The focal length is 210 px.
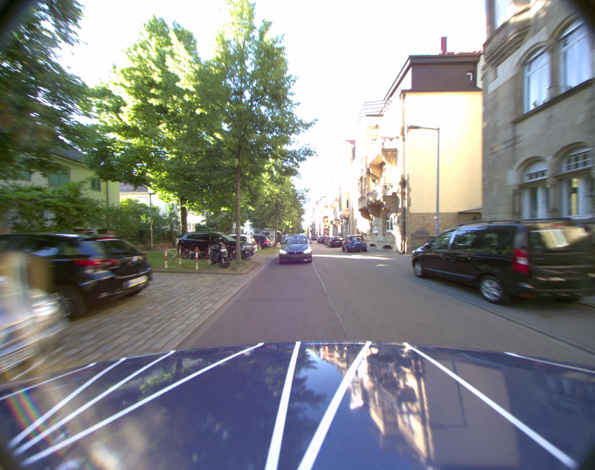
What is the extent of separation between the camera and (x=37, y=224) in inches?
411

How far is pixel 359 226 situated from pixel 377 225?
6.46m

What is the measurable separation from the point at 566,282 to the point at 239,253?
31.5 ft

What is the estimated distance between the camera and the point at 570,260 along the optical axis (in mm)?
3818

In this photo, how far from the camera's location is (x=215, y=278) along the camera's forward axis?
775cm

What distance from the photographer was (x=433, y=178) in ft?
49.3

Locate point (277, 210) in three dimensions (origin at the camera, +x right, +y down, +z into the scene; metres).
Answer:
(-2.39, -3.06, 24.01)

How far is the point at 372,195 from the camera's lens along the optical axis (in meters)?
19.3

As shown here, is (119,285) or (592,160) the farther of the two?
(592,160)

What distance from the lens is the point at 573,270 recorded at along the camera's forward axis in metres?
3.82

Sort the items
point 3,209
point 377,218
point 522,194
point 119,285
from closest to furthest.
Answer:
point 119,285 < point 522,194 < point 3,209 < point 377,218

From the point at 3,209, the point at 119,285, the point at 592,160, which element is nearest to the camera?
the point at 119,285

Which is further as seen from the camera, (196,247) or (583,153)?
(196,247)

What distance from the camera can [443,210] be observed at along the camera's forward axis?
49.4 feet

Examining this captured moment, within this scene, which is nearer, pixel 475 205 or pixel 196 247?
pixel 196 247

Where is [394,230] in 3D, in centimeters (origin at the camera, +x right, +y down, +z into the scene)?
(778, -55, 1690)

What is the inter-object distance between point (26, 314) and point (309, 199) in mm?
22326

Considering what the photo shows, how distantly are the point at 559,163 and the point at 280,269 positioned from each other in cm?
1011

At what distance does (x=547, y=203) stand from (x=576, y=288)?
4.65 m

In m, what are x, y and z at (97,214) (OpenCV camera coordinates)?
(-11.63, -1.30, 12.07)

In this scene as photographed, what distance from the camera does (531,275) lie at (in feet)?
12.8

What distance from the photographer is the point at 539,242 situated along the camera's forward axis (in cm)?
399

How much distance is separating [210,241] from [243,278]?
5.10 metres
